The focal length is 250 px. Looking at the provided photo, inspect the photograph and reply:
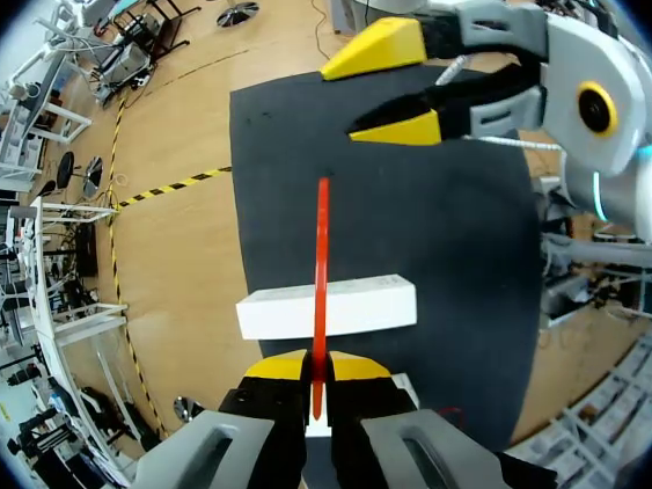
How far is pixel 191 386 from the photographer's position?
4.368ft

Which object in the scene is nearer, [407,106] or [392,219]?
[407,106]

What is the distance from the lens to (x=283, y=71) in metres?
1.23

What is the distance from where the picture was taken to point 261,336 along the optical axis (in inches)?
14.27

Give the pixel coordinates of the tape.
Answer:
(322,261)

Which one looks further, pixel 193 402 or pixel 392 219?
pixel 193 402

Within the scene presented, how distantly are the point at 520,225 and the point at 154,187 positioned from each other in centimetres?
183.4

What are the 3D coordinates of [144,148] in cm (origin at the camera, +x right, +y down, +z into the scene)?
(-130.1, -69.3, 130.6)

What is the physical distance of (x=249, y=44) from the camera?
1.24 m

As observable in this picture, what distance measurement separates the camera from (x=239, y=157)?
470mm

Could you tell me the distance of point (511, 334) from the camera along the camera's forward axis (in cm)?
43.8

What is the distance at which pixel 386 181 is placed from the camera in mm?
455

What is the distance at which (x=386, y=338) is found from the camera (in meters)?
0.46

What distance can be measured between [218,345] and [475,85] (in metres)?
1.58

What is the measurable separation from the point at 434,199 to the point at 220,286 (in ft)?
3.97

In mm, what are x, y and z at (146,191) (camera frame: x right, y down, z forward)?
(-1211, -362, 1309)

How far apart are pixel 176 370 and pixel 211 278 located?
80.3cm

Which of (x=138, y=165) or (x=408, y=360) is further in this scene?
(x=138, y=165)
